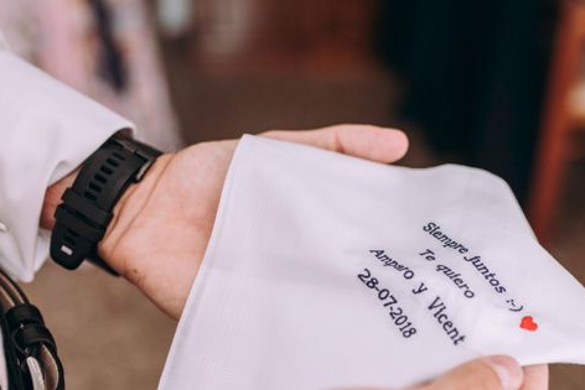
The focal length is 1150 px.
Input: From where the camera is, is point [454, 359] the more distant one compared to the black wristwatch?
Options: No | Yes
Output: No
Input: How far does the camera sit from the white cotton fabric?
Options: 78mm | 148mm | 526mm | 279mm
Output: 526mm
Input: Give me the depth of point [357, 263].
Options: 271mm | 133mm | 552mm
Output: 552mm
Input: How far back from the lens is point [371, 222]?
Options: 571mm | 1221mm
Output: 571mm
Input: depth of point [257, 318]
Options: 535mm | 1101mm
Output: 535mm
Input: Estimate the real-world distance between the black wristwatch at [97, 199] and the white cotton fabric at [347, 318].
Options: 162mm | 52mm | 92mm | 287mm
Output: 162mm
